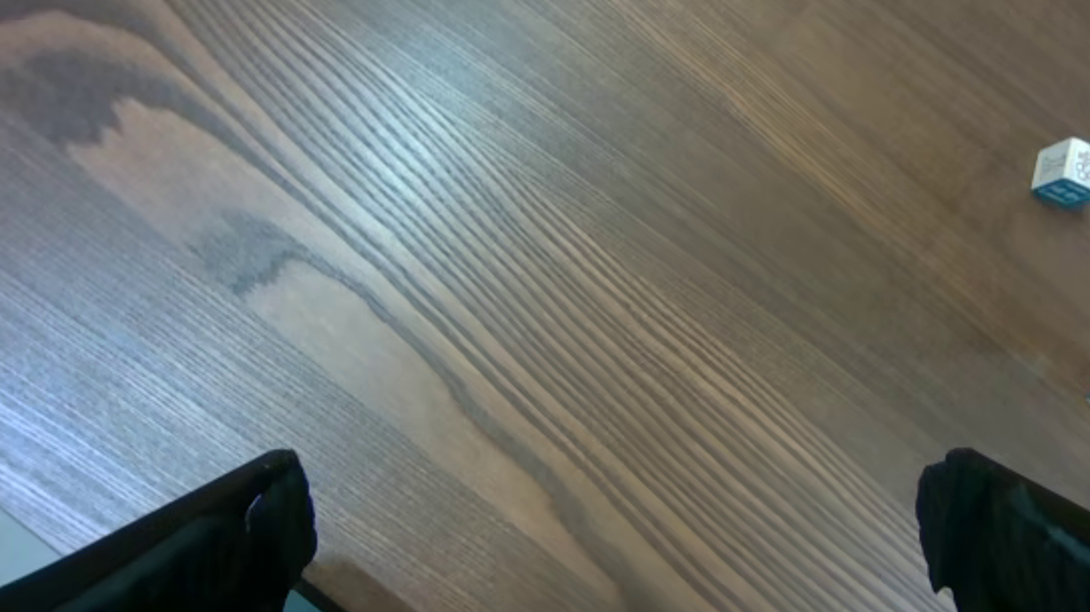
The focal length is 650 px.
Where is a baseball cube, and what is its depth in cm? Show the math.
Location: (1072, 165)
Endpoints: (1060, 206), (1082, 141)
Size in pixels = √((1082 - 1060)² + (206 - 141)²) = 69 px
Physical size ≈ 4.4 cm
Distance from the camera = focal length · physical size / size in pixels = 650 · 4.4 / 69 = 41.4 cm
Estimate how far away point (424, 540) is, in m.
0.343
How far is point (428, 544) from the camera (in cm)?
34.3
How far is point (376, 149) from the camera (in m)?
0.376
